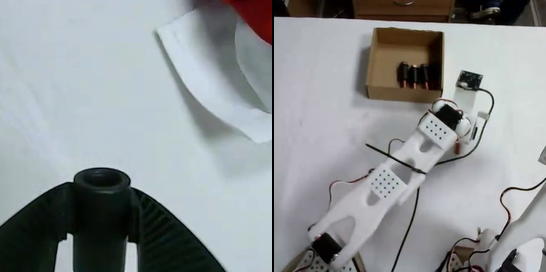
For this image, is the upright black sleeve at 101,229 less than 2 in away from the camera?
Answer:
no
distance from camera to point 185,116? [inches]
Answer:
10 in
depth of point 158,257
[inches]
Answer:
4 in
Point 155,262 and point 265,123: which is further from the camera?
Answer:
point 265,123
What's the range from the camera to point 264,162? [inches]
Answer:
11 in
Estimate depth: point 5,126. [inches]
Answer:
10 in
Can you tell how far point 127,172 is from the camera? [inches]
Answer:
10 in
